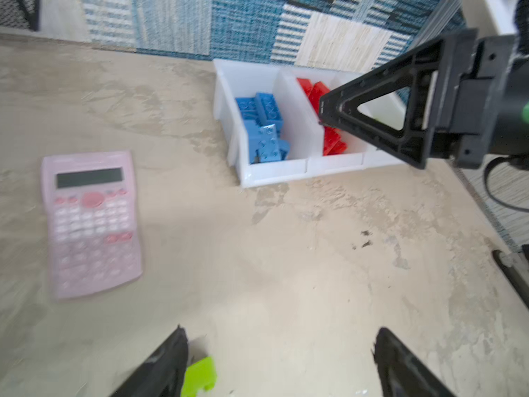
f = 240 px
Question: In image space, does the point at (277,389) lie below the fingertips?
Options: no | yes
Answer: yes

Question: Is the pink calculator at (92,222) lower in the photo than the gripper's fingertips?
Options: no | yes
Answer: no

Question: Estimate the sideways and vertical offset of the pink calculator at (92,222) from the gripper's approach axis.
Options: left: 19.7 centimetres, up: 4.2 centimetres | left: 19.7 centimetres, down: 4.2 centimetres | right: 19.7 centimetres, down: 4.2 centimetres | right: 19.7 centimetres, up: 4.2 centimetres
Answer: left: 19.7 centimetres, down: 4.2 centimetres

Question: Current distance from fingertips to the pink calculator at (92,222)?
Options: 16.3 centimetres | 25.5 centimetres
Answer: 25.5 centimetres

